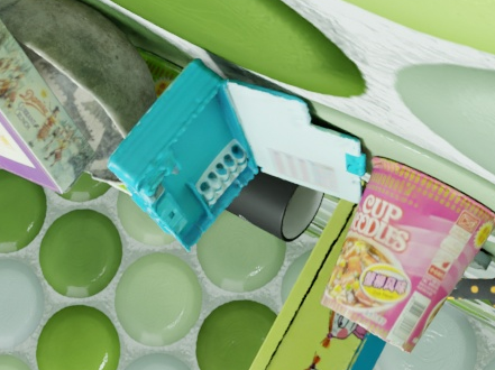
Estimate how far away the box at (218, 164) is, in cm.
74.0
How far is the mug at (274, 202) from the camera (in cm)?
102.2
